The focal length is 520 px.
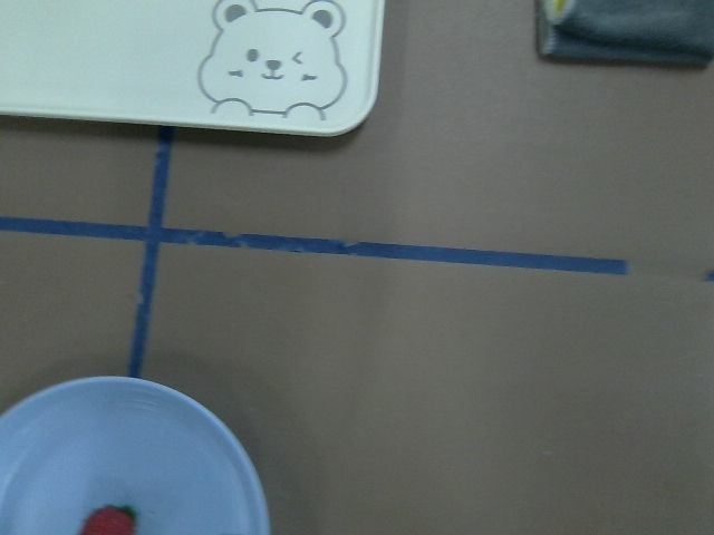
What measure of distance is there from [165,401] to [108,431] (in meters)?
0.047

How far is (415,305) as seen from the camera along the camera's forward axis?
347mm

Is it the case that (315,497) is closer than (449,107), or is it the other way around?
(315,497)

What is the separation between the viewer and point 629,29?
35.2 cm

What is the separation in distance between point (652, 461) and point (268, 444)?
0.825 ft

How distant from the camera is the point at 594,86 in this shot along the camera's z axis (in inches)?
14.30

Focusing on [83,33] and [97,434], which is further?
[83,33]

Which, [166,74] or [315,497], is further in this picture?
[166,74]

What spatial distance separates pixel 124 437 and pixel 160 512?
5.2 cm

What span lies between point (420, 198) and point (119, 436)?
25.1 centimetres

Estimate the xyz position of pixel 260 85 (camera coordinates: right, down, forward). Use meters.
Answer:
(-0.068, -0.125, 0.358)

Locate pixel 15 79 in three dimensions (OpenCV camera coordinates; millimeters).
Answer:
(-239, -130, 357)

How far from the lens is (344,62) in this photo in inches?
14.20

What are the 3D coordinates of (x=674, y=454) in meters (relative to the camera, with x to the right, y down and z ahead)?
(0.207, 0.124, 0.337)

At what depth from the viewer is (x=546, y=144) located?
35.9 centimetres

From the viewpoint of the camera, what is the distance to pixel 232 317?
34.4cm

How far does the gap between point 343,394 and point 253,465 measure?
0.241ft

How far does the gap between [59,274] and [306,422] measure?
0.632ft

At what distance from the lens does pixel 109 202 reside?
35.1 centimetres

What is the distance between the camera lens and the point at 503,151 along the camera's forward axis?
358mm

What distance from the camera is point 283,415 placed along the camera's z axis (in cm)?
33.9
